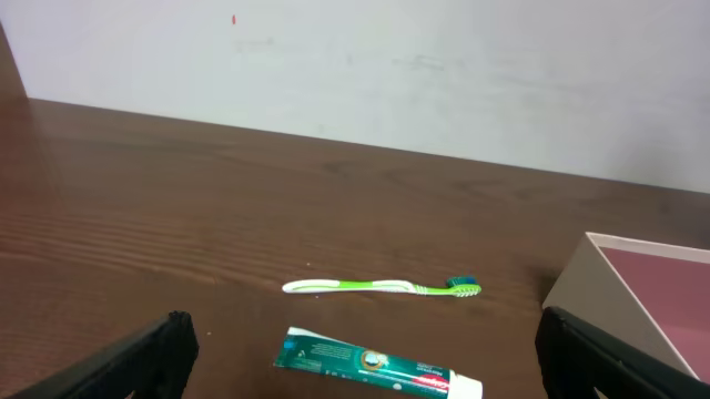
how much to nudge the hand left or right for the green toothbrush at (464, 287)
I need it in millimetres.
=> Right by 103 mm
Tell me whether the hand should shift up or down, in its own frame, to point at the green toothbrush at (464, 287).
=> Down
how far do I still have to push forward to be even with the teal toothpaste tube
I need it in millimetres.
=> 113 mm
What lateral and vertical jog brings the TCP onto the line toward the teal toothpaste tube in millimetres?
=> Left by 29 mm, down by 142 mm
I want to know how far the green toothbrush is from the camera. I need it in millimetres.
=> 349 mm
